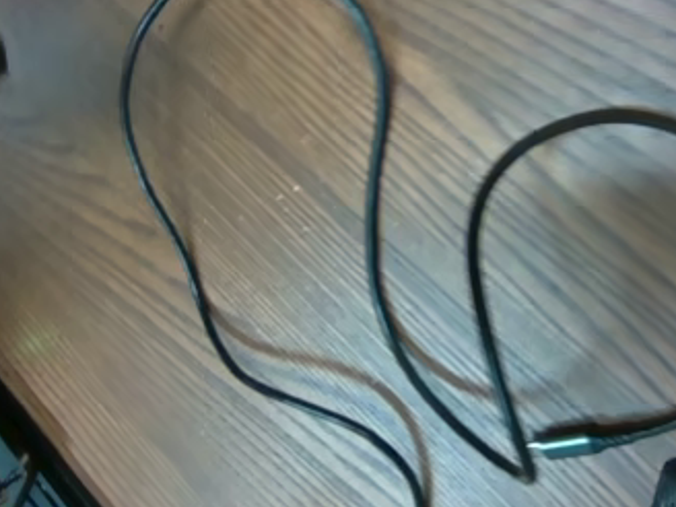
From where the picture was taken, the spot at [479, 285] is about 279 mm away.
From where the picture was taken, the spot at [493, 283] is about 276 mm away.
Measured from the camera, the closer of the spot at [334, 258] and the spot at [563, 213] is the spot at [563, 213].
The camera depth at the spot at [664, 106] is 231 mm.
